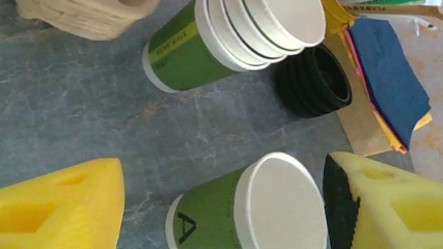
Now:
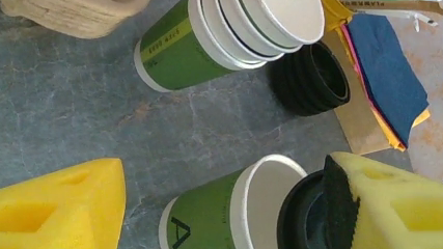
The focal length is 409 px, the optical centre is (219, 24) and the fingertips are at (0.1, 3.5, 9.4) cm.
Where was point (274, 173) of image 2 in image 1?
[277, 171]
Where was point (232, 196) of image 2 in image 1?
[235, 192]
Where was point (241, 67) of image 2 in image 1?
[244, 69]
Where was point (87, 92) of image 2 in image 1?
[98, 92]
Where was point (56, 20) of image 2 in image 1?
[70, 22]
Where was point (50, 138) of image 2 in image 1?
[62, 135]
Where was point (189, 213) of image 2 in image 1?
[194, 208]
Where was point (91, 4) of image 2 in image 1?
[103, 8]
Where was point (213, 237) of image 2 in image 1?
[217, 230]
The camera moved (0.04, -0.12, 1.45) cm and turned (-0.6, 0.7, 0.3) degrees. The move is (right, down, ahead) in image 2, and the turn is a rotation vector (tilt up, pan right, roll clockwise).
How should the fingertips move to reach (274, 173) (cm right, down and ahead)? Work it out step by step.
Match in image 1: (277, 171)
Lens distortion: small
Without the rotation = (277, 171) rotated by (0.6, -0.7, -0.3) degrees = (272, 166)
Parallax in y = 166 − 173 = -7 px, too small to triangulate
Depth ≈ 29.0 cm
Right of the camera = (x − centre x) × depth ÷ focal length = (274 − 219) × 29.0 ÷ 409 = 3.9 cm
Down from the camera = (y − centre y) × depth ÷ focal length = (173 − 24) × 29.0 ÷ 409 = 10.6 cm
From the fingertips = (right, down, depth) − fingertips = (3.9, 10.6, 29.0) − (0.1, 3.5, 9.4) = (3.8, 7.1, 19.6) cm
Between the fingers? no
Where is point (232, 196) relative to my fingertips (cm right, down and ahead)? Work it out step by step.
Match in image 1: (235, 192)
Lens distortion: small
Without the rotation = (235, 192) rotated by (0.6, -0.7, -0.3) degrees = (231, 187)
Parallax in y = 187 − 196 = -9 px, too small to triangulate
Depth ≈ 27.1 cm
Right of the camera = (x − centre x) × depth ÷ focal length = (232 − 219) × 27.1 ÷ 409 = 0.9 cm
Down from the camera = (y − centre y) × depth ÷ focal length = (196 − 24) × 27.1 ÷ 409 = 11.4 cm
From the fingertips = (right, down, depth) − fingertips = (0.9, 11.4, 27.1) − (0.1, 3.5, 9.4) = (0.8, 7.9, 17.7) cm
Between the fingers? no
